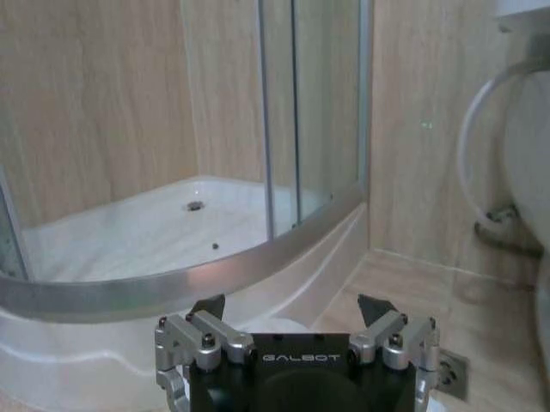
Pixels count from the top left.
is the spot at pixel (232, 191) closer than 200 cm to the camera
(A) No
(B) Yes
B

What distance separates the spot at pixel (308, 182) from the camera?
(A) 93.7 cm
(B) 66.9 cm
B

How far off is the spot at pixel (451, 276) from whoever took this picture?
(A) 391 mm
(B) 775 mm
B

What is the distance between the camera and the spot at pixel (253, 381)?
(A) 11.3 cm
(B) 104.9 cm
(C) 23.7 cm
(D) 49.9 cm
A

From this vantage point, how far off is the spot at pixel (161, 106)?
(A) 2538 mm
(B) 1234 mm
B

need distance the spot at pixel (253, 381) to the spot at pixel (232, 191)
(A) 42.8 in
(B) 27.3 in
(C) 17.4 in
A

